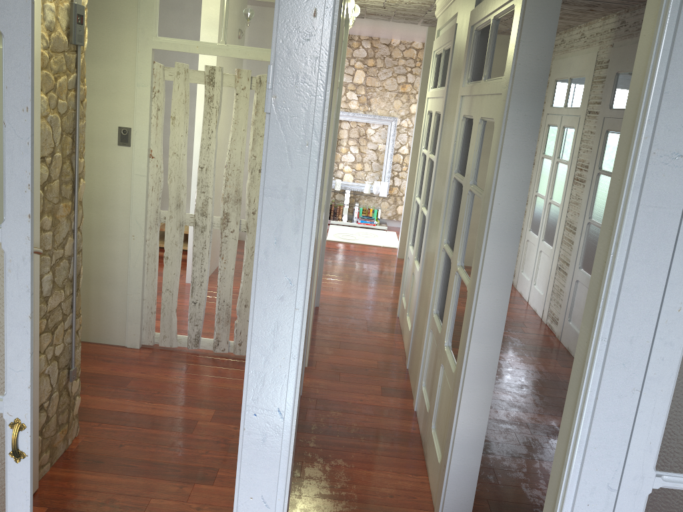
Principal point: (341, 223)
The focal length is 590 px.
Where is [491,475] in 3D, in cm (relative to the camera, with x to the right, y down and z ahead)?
(85, 143, 335)

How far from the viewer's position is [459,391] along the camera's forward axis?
8.89 ft

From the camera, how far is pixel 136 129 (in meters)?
4.10

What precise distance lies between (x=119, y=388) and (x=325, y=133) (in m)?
3.17

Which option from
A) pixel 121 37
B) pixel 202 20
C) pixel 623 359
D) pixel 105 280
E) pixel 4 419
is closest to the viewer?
pixel 623 359

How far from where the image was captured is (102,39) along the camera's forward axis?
13.1ft

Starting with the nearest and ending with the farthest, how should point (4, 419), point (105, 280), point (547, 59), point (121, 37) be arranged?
point (4, 419) < point (547, 59) < point (121, 37) < point (105, 280)

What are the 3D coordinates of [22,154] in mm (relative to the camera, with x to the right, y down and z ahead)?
(-707, -152, 1308)

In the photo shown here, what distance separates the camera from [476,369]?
2.65 m

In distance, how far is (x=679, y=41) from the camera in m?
1.21

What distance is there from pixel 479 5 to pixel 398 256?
4932 mm

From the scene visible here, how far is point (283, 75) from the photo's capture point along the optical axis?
4.09 feet

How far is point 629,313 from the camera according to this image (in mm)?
1330

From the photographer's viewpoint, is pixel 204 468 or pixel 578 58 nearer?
pixel 204 468

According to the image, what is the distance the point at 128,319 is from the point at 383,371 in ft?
6.40

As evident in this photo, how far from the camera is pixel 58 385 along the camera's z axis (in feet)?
9.79

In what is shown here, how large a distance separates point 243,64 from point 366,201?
10.9ft

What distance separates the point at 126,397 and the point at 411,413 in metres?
1.85

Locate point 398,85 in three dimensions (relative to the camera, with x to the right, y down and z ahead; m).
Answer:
(0.91, -2.20, 9.44)

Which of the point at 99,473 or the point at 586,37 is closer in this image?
the point at 99,473

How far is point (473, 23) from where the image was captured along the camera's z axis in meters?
3.41

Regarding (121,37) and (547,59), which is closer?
(547,59)

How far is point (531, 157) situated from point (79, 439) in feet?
9.16
